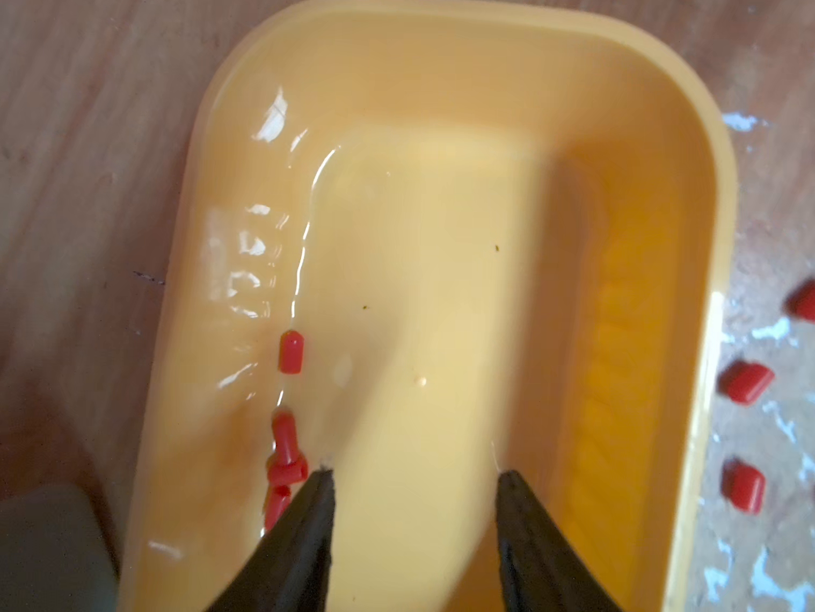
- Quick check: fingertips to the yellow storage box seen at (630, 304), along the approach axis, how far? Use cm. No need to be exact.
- 6cm.
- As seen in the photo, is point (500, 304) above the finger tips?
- Yes.
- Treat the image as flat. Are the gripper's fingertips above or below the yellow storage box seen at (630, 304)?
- Below.
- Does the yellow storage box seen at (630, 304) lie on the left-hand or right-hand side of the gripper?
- Right.
